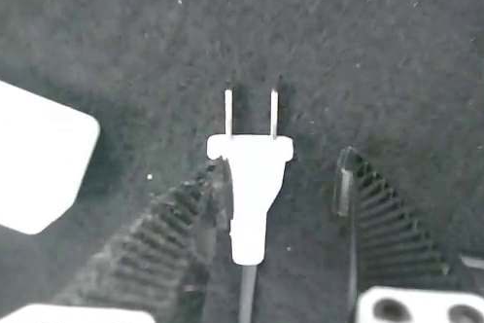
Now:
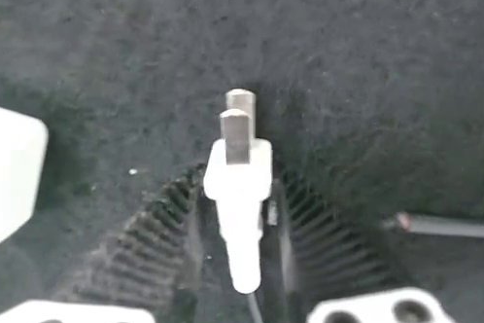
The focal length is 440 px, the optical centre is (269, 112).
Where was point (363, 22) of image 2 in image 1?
[362, 71]
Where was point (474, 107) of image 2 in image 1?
[444, 151]
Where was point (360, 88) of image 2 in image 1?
[353, 124]
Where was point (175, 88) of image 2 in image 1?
[198, 107]
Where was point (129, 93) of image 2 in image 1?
[158, 107]
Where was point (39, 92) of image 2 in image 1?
[79, 98]
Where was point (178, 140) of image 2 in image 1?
[194, 152]
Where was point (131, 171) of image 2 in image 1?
[148, 176]
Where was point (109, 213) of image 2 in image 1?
[121, 211]
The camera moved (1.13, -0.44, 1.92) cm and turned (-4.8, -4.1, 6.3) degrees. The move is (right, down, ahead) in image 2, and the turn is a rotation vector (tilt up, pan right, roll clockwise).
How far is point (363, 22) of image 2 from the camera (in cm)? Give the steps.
Same point in image 1: (362, 71)
Lens distortion: small
Without the rotation = (362, 71) rotated by (4.8, 4.1, -6.3) degrees = (389, 20)
Shift in x = 389 - 363 = 26 px
Pixels from centre = 389 - 269 = 120 px
Depth = (focal length · move right - pixels from centre · move ahead) / shift = (440 · 1.13 - 120 · 1.92) / 26 = (497.2 - 230.4) / 26 = 266.8 / 26 = 10.3 cm
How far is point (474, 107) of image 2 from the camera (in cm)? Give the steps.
Same point in image 1: (444, 151)
Lens distortion: small
Without the rotation = (444, 151) rotated by (4.8, 4.1, -6.3) degrees = (482, 93)
Shift in y = 93 - 107 = -14 px
Pixels from centre = 93 - 112 = -19 px
Depth = (focal length · move down - pixels from centre · move ahead) / shift = (440 · (-0.44) - (-19) · 1.92) / (-14) = (-193.6 - (-36.48)) / (-14) = -157.12 / (-14) = 11.2 cm
